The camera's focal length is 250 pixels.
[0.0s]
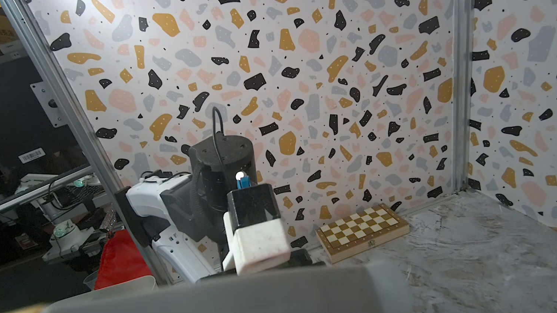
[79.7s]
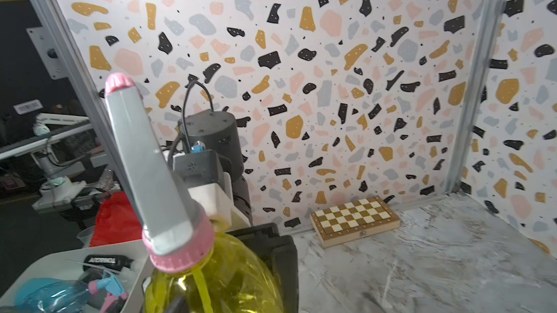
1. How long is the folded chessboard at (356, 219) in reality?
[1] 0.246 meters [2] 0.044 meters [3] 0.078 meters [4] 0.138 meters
1
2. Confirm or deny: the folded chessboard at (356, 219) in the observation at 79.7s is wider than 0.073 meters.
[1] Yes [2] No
1
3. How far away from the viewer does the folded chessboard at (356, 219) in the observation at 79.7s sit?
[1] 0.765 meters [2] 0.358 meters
1
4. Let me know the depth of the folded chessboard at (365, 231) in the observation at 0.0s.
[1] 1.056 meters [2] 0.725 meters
2
